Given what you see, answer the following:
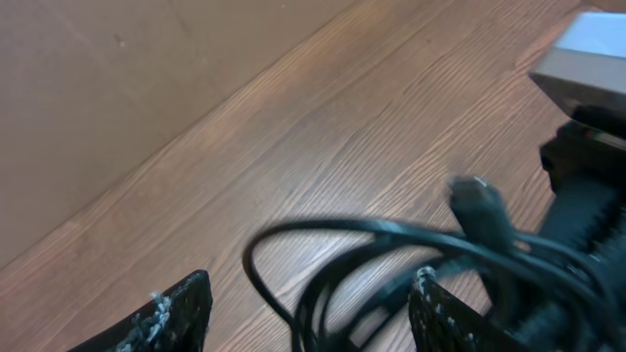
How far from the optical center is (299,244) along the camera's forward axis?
54.6cm

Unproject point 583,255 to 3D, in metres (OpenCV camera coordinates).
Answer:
(0.103, 0.030, 0.120)

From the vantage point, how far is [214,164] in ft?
2.044

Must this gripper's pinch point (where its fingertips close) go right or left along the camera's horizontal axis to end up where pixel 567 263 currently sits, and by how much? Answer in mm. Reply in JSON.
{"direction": "right", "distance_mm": 100}

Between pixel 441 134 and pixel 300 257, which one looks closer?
pixel 300 257

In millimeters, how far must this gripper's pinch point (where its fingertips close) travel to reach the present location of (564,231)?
109

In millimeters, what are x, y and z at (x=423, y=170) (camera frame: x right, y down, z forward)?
(199, -11, 582)

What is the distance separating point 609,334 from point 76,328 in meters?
0.673

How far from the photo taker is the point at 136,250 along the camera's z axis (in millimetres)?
566

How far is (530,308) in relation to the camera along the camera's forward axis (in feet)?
0.415

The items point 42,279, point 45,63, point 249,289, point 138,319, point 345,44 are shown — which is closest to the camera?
point 138,319

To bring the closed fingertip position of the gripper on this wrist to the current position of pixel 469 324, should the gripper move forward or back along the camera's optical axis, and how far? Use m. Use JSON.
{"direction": "back", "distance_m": 0.031}

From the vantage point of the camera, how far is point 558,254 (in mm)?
125

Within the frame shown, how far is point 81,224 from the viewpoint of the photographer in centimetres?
59.6

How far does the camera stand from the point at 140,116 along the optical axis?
1.861 feet

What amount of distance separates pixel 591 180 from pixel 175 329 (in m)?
0.163

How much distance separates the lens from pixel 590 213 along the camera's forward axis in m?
0.125

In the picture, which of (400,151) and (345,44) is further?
(345,44)

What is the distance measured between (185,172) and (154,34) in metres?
0.250

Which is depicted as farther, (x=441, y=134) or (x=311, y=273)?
(x=441, y=134)

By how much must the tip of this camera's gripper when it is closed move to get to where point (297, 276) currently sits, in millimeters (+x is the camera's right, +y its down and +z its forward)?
(-26, 131, 431)

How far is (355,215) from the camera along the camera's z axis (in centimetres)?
55.9

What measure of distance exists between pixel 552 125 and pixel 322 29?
519 millimetres

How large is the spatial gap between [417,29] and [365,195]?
0.421m

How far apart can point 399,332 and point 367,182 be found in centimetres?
25.1

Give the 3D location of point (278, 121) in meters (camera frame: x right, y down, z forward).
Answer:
(-0.074, -0.112, 0.651)

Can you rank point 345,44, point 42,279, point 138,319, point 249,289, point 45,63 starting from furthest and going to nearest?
point 345,44 > point 42,279 > point 249,289 > point 45,63 > point 138,319
